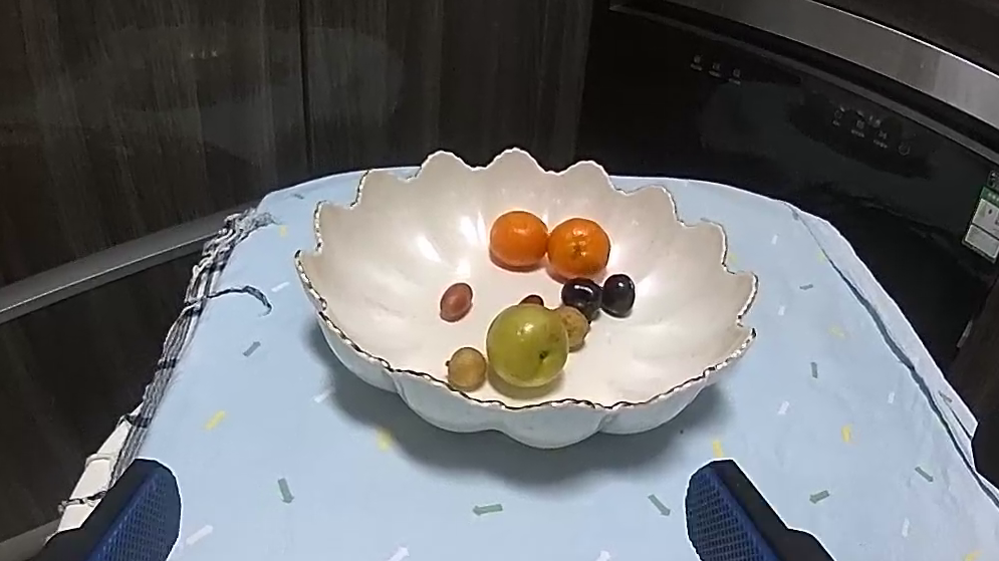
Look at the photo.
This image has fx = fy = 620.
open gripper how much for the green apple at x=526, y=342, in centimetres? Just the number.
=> 4.6
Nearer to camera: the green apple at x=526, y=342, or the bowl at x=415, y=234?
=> green apple
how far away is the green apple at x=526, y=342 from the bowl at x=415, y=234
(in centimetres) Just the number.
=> 15.7
